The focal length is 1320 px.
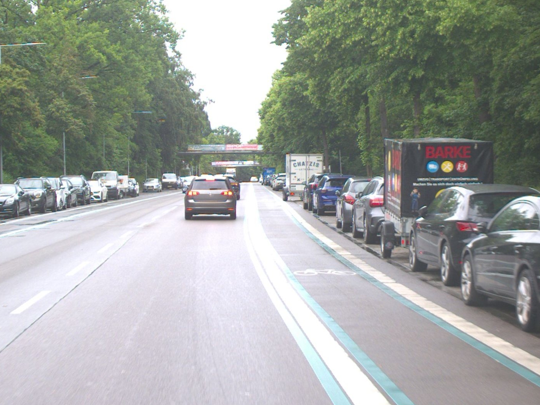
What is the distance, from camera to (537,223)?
14002 mm

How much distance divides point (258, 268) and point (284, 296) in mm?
4726

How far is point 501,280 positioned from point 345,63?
141ft

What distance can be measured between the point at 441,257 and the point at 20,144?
1938 inches

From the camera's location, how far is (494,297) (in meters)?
15.9

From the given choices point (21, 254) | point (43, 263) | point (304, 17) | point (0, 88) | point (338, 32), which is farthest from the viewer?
point (0, 88)

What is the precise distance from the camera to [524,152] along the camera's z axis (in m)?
55.9

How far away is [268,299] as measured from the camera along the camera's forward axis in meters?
17.1

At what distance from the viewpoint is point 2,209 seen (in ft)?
140

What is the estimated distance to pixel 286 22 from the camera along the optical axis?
184 feet

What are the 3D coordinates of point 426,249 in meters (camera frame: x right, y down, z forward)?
(2.53, 0.76, 21.46)

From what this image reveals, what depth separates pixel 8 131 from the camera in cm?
6665

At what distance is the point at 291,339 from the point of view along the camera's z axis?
12.6 m

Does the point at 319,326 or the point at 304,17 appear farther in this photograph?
the point at 304,17

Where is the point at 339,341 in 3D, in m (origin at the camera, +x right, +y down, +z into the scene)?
(0.66, 1.30, 12.50)

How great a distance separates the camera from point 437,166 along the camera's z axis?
23.5 metres

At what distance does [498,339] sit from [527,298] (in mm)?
834

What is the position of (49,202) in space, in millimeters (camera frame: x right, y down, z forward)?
(-9323, 13, 55786)

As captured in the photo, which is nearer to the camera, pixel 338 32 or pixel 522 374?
pixel 522 374

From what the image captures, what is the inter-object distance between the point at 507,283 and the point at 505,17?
30.1 m

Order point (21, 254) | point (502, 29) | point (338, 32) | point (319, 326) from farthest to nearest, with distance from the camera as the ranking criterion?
point (338, 32), point (502, 29), point (21, 254), point (319, 326)

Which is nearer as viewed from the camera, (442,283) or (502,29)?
(442,283)

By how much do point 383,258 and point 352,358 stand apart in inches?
515
